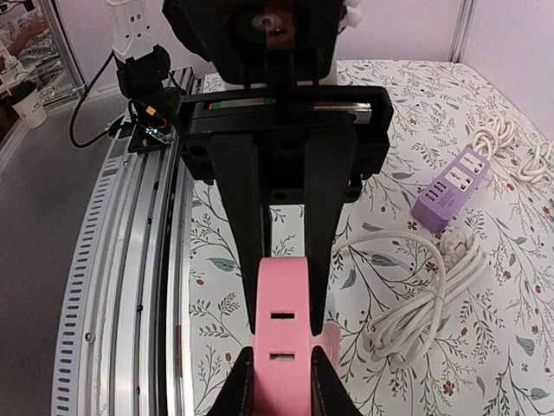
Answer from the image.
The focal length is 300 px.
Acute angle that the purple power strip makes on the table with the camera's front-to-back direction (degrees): 56
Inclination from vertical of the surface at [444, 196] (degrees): 89
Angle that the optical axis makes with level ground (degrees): 52
